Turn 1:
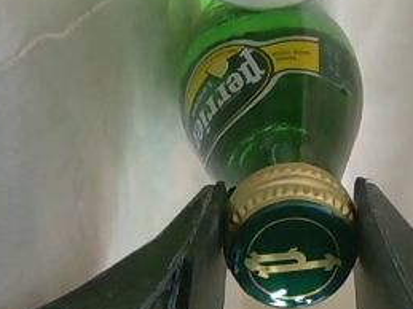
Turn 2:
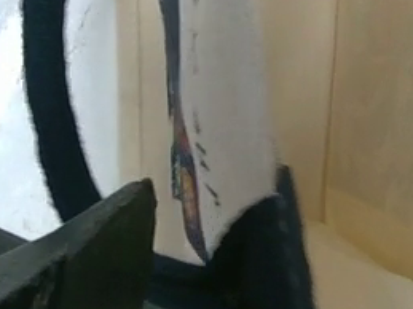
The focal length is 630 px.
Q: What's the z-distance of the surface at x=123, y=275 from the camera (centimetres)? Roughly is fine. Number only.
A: 13
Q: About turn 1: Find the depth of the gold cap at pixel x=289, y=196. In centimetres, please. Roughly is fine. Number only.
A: 12
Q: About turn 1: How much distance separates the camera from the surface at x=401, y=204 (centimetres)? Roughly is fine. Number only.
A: 32
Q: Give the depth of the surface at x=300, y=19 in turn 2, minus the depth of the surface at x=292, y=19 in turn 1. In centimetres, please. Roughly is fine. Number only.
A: 18
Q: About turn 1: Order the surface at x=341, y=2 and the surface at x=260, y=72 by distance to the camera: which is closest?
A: surface at x=260, y=72
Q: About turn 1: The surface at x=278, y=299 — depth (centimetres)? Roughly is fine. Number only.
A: 13
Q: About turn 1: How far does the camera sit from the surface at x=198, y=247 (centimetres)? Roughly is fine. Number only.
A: 11
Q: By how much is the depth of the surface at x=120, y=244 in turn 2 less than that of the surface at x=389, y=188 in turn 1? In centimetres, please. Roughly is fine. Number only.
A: 19
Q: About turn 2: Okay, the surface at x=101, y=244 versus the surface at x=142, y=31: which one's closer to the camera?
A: surface at x=101, y=244
